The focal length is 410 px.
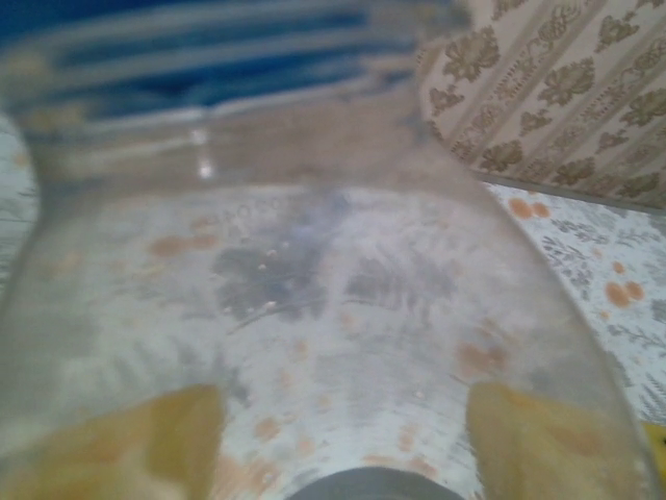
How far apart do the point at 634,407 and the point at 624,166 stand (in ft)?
1.246

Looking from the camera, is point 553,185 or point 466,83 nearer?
point 466,83

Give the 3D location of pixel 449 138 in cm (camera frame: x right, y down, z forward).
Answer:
(16.2, -16.2, 58.4)

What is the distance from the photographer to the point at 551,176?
665 millimetres

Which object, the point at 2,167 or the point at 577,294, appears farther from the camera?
the point at 577,294

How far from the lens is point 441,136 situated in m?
0.581

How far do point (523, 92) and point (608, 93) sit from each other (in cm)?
11.4

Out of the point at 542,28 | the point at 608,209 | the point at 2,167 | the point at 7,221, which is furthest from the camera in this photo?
the point at 608,209

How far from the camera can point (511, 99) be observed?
52.8cm

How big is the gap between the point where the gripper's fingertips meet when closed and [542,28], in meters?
0.505

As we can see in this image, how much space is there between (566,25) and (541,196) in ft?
0.860

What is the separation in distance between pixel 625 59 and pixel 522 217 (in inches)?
8.90

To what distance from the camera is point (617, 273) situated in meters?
0.600

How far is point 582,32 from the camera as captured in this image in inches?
17.77

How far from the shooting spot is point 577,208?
25.53 inches

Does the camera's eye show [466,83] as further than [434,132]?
No

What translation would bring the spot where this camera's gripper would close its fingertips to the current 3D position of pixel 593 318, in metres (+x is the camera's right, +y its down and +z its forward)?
(0.344, 0.056, 0.446)

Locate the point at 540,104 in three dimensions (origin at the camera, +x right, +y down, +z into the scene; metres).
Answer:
(0.272, -0.194, 0.536)

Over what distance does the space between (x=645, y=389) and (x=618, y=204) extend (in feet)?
1.098

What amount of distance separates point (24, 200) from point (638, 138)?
2.594ft

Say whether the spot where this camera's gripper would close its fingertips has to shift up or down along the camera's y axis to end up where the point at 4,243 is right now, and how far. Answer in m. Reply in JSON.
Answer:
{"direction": "up", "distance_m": 0.041}

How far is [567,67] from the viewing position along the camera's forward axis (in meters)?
0.489

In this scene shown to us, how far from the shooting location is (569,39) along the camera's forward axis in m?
0.457

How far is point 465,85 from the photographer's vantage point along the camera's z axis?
508mm

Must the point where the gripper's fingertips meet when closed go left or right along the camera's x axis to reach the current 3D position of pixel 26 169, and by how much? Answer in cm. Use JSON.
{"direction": "left", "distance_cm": 31.9}

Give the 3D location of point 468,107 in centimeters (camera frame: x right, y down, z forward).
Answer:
(17.6, -19.0, 53.7)

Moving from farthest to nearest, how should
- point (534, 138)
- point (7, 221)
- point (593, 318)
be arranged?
point (534, 138), point (593, 318), point (7, 221)
